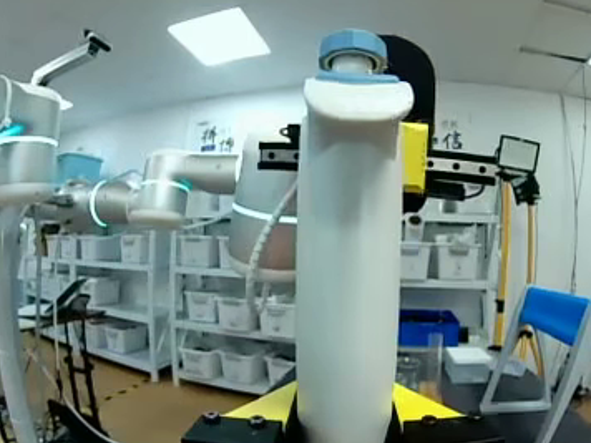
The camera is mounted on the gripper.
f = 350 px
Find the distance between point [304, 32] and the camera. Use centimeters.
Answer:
About 227.4 cm from the camera.
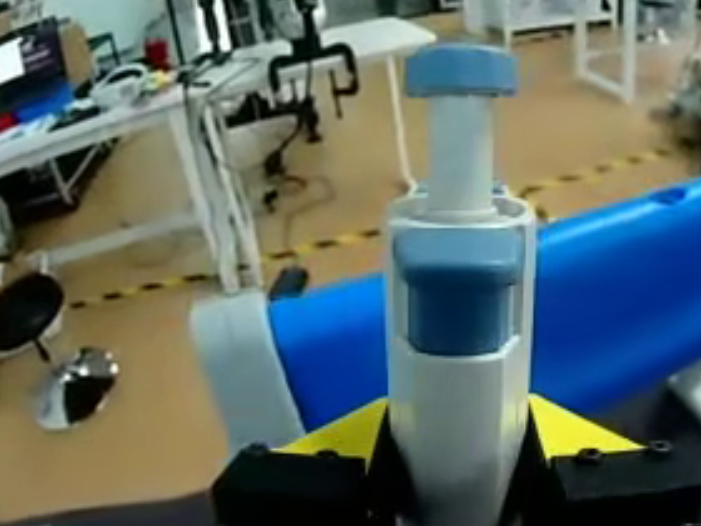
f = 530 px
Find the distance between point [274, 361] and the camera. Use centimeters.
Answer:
About 13.5 cm from the camera.
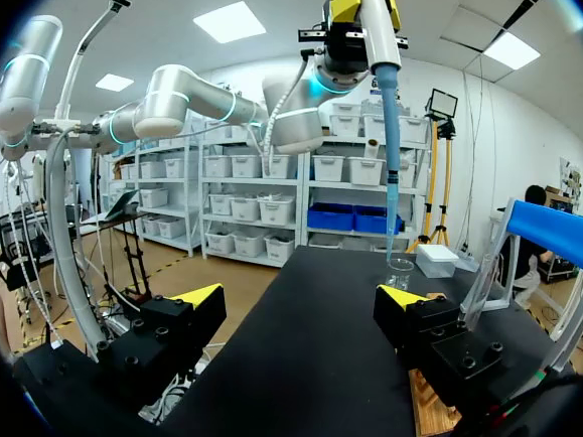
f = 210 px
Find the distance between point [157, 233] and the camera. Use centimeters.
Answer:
About 272.6 cm from the camera.
